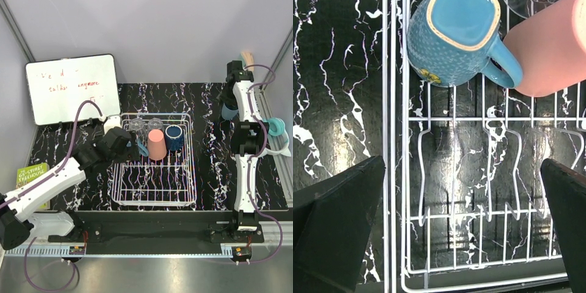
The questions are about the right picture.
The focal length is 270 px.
Compared with the fingertips, the light blue mug located at (452, 31) sits off to the side by 9 mm to the left.
Straight-line range from the fingertips to the pink tumbler located at (578, 34): 118 mm.
Along the tool axis, the light blue mug located at (452, 31) sits beyond the tool tip by 94 mm.
